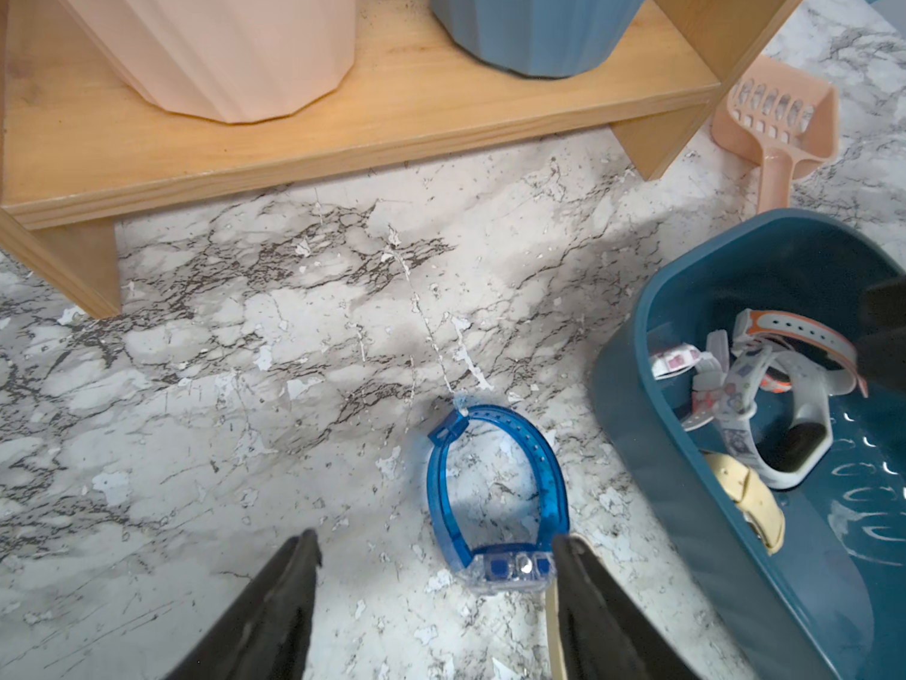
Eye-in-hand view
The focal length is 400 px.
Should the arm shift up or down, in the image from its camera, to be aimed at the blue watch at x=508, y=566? down
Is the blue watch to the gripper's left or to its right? right
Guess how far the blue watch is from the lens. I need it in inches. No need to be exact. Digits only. 6
